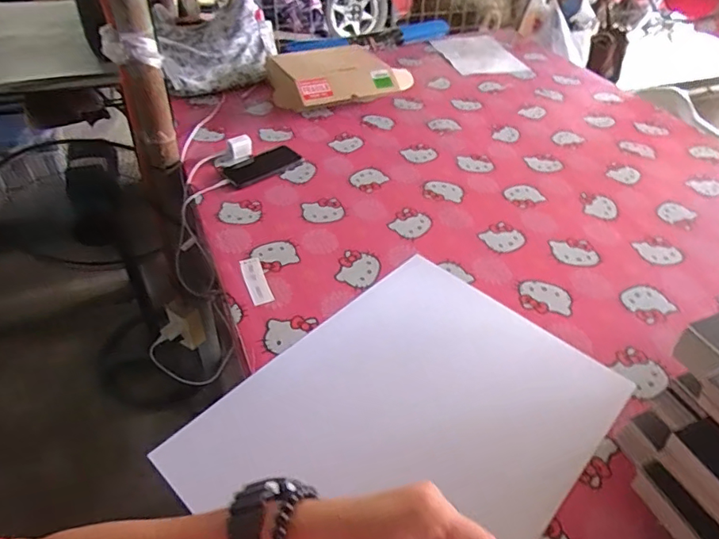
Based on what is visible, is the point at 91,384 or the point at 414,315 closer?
the point at 414,315

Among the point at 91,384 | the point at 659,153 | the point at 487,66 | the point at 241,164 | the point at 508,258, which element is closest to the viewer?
the point at 508,258

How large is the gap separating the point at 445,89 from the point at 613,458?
1050 millimetres

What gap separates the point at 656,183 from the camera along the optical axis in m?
1.054

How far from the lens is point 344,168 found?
1.060 m

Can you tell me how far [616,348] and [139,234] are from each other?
119.2 centimetres

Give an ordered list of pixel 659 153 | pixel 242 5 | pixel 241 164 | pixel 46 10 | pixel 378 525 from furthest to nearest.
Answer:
1. pixel 46 10
2. pixel 242 5
3. pixel 659 153
4. pixel 241 164
5. pixel 378 525

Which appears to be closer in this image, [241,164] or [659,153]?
[241,164]

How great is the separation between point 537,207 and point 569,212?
0.059 m

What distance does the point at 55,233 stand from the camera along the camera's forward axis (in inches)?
64.21

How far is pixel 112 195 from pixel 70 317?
1.806 feet

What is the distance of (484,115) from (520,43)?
543 mm

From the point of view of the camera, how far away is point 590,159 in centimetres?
111.7

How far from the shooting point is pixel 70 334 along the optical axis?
1787 mm

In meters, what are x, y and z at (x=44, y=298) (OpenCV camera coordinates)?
(-1.230, 0.113, 1.974)

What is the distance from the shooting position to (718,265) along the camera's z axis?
0.881 metres

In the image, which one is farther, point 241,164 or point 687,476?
point 241,164

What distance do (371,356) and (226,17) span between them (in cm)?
99.1

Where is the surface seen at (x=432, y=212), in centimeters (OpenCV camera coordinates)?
(13.9, -10.8, 96.1)

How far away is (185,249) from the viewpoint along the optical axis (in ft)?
3.226

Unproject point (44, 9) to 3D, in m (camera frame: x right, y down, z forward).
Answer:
(-1.130, -0.935, 1.815)

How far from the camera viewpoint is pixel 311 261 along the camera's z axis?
850 mm

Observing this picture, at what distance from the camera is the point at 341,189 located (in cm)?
100.6
